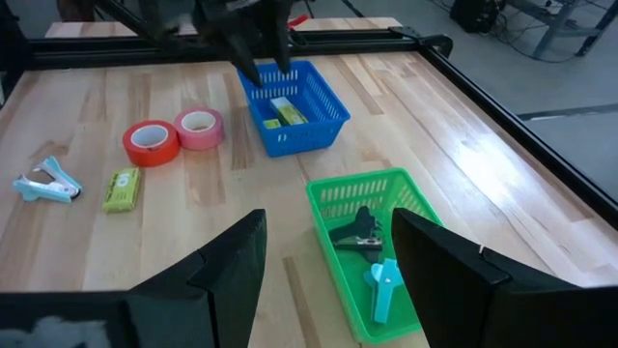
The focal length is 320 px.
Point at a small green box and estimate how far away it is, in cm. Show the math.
Location: (121, 197)
Edges: (108, 187), (136, 193)
Size in pixels = √((136 - 108)² + (193 - 187)²) = 29 px
Real size ≈ 3.1 cm
Depth = focal length × real size / size in pixels = 320 × 3.1 / 29 = 34.2 cm
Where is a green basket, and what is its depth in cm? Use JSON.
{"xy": [382, 189], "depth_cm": 34.7}
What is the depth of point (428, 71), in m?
0.63
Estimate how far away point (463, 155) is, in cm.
45.5
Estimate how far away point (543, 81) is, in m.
2.61
